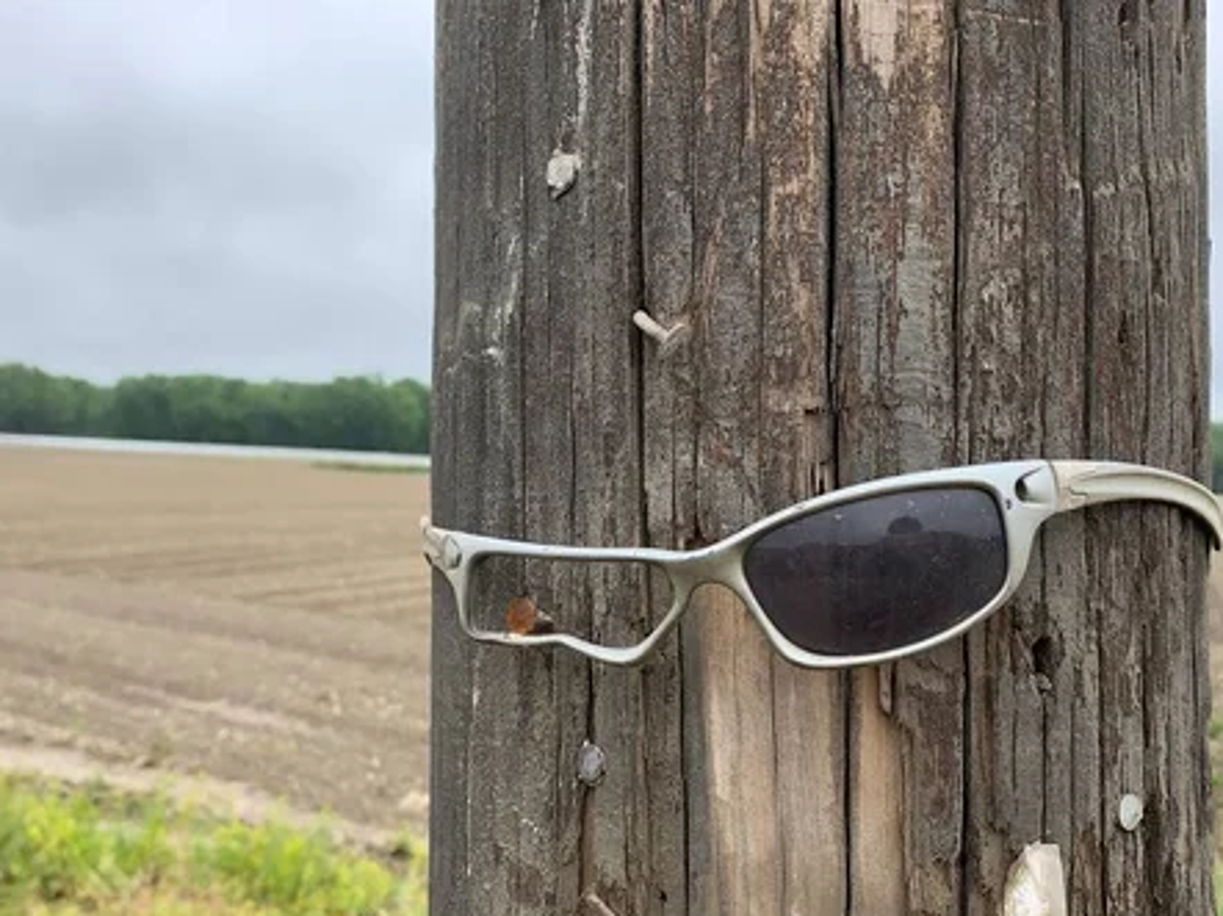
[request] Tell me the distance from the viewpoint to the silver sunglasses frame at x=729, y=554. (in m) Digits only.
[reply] 0.425
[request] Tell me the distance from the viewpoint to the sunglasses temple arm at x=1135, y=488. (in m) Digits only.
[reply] 0.443
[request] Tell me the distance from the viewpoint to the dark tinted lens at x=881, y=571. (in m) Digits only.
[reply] 0.425
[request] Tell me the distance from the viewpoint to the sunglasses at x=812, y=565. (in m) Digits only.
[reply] 0.425
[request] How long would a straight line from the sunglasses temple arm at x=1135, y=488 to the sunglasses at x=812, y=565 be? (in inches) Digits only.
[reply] 3.2
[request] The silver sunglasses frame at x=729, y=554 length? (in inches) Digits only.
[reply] 6.7
